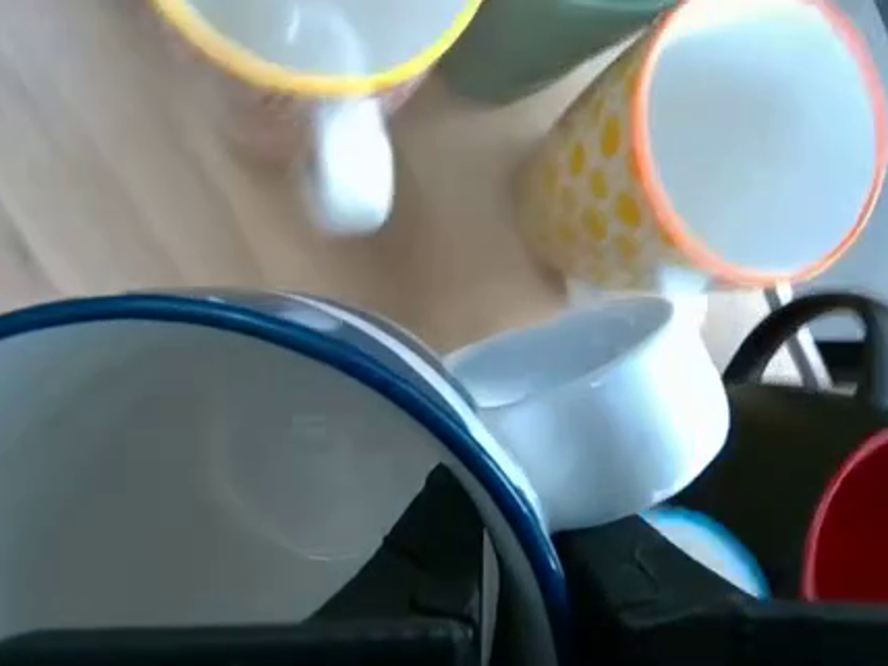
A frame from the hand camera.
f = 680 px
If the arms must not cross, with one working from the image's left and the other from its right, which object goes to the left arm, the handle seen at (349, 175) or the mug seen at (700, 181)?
the handle
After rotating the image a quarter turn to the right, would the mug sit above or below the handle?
below
